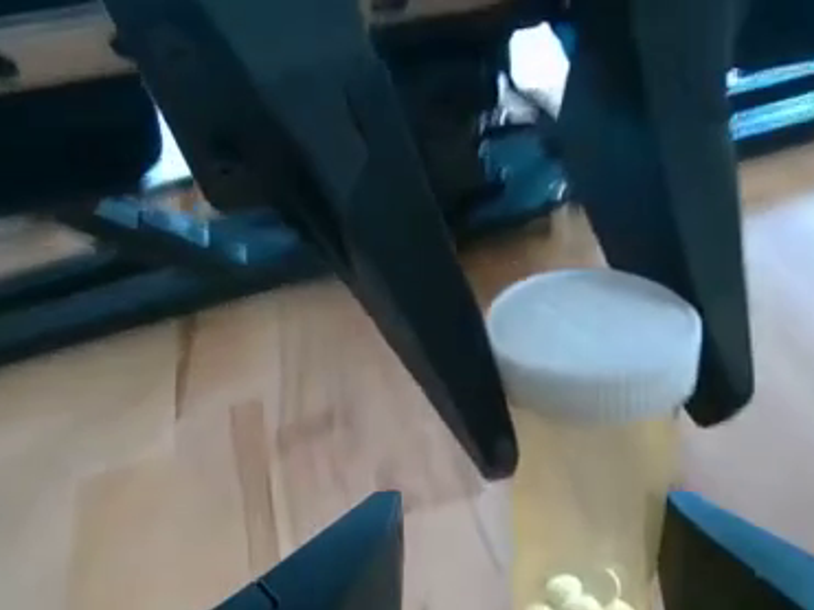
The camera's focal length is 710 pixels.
Operator: What is the two-direction offset between the gripper axis and the pale medicine bottle (inches)? Roughly is fine. Don't use digits.
Robot: Right: zero inches and up: one inch.
Operator: In the gripper's camera frame: up or down to point at the white cap?
Robot: Up.
